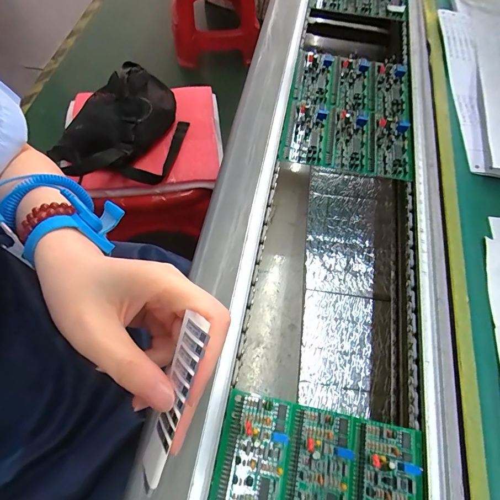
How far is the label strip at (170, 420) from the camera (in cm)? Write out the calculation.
Edge pixels: (199, 315), (146, 493)
Real size: about 8.9 cm
Size in the image = sqrt((199 - 146)^2 + (493 - 315)^2) = 186 px
Focal length: about 330 px
Distance from the camera = focal length * real size / size in the image = 330 * 8.9 / 186 = 15.8 cm
